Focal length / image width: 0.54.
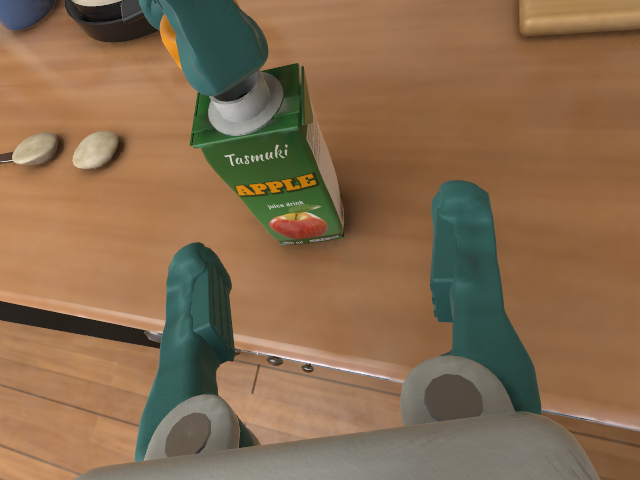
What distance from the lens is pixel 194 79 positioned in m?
0.098

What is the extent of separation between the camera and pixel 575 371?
17.2cm

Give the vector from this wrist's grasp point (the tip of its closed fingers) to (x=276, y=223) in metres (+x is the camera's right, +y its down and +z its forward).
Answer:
(-0.026, -0.009, 0.078)

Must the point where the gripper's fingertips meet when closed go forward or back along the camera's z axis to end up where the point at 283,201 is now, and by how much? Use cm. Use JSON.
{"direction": "forward", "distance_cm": 5.5}

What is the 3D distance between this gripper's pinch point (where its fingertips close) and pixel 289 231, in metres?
0.091

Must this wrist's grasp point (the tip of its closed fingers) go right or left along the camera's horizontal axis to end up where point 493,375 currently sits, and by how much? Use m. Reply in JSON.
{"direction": "right", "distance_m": 0.029}

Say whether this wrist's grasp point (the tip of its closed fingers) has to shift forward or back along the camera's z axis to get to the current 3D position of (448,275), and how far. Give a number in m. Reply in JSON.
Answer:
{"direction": "back", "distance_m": 0.040}

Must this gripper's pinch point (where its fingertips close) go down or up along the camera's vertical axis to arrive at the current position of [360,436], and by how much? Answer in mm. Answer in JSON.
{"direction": "down", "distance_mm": 27}

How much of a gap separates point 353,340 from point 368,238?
0.208 feet

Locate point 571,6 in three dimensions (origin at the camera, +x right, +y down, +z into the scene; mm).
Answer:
(171, -159, 241)

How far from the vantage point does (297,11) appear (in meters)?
0.328

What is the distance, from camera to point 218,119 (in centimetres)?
14.1

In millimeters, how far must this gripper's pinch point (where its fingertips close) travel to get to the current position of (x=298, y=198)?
58

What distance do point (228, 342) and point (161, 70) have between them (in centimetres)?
33.1

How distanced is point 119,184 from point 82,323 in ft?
1.232

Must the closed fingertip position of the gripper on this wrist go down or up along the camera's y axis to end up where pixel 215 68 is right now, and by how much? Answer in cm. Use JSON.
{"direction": "up", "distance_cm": 4.5}

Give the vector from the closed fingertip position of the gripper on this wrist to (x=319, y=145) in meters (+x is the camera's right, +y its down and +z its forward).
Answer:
(-0.001, -0.043, 0.039)

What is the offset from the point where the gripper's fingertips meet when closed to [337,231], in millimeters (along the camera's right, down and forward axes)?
(10, -4, 91)

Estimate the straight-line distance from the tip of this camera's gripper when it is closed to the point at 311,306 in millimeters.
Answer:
101

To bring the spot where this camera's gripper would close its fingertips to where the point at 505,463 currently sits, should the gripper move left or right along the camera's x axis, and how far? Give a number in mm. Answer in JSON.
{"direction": "right", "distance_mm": 19}
